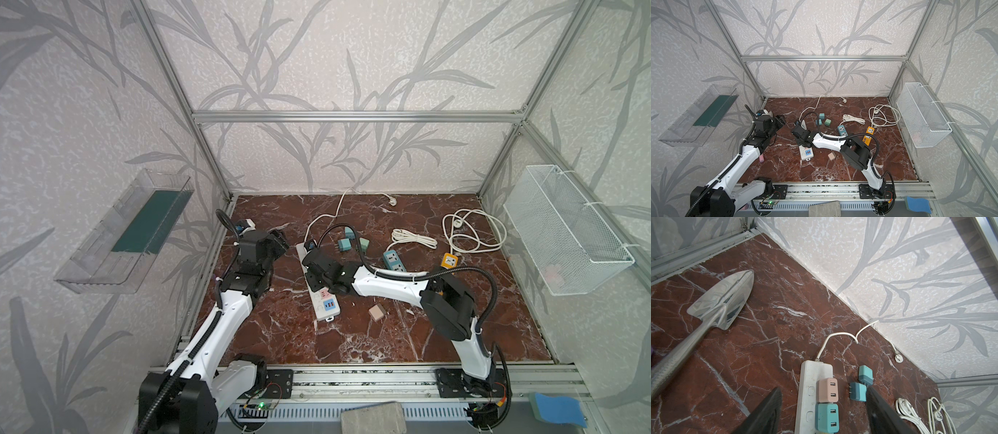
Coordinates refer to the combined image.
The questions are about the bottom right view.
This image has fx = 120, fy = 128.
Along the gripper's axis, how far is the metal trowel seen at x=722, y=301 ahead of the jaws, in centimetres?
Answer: Around 17.9 cm to go.
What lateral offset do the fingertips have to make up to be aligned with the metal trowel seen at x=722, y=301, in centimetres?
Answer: 20.7 cm to the left to line up with the metal trowel seen at x=722, y=301.
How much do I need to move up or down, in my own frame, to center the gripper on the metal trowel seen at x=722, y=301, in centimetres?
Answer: Offset is 1.5 cm up.
